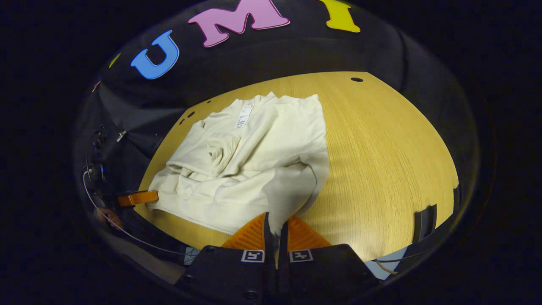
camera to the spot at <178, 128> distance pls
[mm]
That's 587 mm.
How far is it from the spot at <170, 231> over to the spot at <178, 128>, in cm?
Close to 57.8 cm.
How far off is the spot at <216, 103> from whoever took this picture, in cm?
61.1 cm from the camera.
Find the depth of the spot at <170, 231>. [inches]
The camera is 8.8 in from the spot at <170, 231>.
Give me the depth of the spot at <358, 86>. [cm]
Looks like 37.7 cm.
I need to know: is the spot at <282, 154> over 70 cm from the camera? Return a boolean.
False
